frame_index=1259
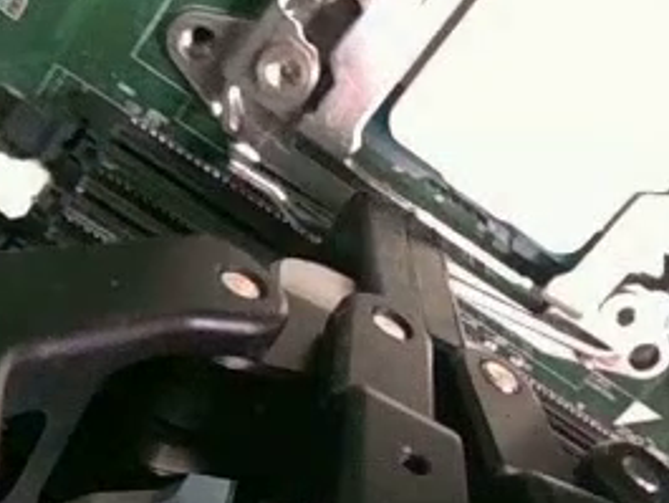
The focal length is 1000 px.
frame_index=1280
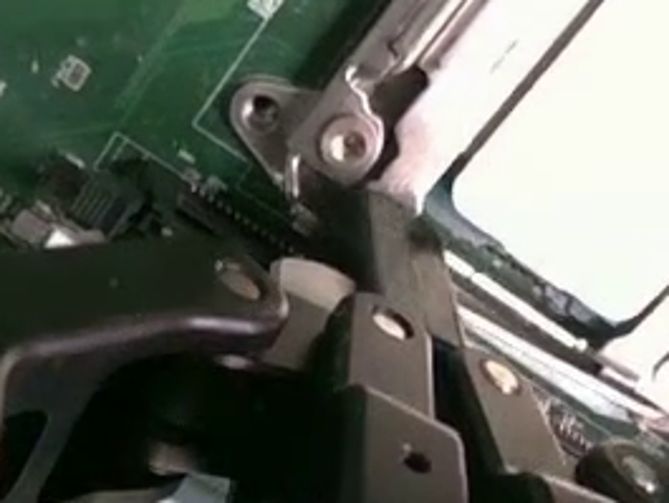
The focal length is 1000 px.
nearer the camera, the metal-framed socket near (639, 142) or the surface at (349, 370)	the surface at (349, 370)
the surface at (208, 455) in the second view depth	11 cm
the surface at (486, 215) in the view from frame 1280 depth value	15 cm
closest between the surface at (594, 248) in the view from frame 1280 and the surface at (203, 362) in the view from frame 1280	the surface at (203, 362) in the view from frame 1280
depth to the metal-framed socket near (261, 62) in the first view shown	15 cm
